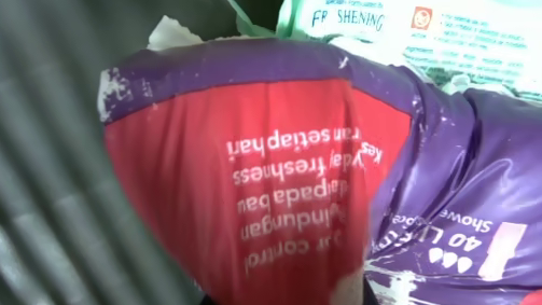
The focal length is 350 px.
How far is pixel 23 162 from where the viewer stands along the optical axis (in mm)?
103

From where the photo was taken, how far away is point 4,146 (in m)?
0.101

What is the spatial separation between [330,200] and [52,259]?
0.094 m

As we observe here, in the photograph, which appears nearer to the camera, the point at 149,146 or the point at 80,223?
the point at 149,146

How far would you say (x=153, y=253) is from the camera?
115mm

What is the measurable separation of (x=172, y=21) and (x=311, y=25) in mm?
40

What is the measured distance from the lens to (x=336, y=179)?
6.6 cm

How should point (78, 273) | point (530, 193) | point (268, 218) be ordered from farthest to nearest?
1. point (78, 273)
2. point (530, 193)
3. point (268, 218)

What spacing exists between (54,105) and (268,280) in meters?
0.082

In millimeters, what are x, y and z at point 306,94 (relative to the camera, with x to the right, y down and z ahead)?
(7, -12, 70)

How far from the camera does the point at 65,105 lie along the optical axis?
0.335 feet

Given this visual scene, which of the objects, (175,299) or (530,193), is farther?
(175,299)

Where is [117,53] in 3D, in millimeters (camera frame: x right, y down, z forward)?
(-44, -28, 102)

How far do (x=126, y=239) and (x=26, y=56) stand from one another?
0.198 ft

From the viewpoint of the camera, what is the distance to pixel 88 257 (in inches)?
4.40

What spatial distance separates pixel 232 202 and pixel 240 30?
62 mm

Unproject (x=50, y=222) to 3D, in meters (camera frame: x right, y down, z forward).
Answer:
(-0.068, 0.021, 0.108)

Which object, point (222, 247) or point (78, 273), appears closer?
point (222, 247)

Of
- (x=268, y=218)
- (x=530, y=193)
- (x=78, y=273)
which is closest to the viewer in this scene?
(x=268, y=218)

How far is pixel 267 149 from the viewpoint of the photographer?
66 millimetres

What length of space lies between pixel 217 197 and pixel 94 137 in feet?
0.197

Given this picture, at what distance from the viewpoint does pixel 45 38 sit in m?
0.098

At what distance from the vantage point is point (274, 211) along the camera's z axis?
64mm
